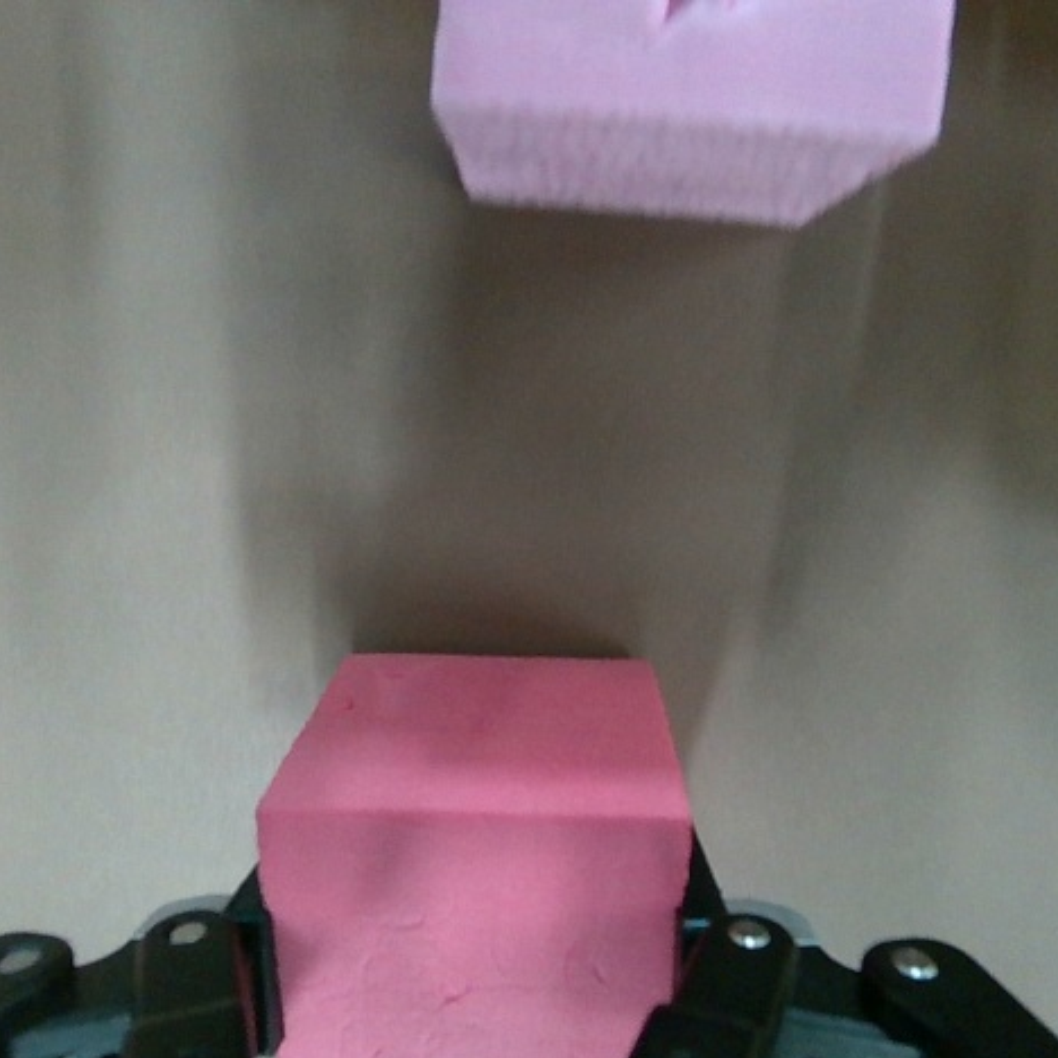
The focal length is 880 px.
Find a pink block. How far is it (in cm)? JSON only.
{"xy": [475, 819], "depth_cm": 11.5}
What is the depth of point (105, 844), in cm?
18.3
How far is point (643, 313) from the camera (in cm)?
16.1
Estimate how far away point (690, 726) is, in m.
0.18
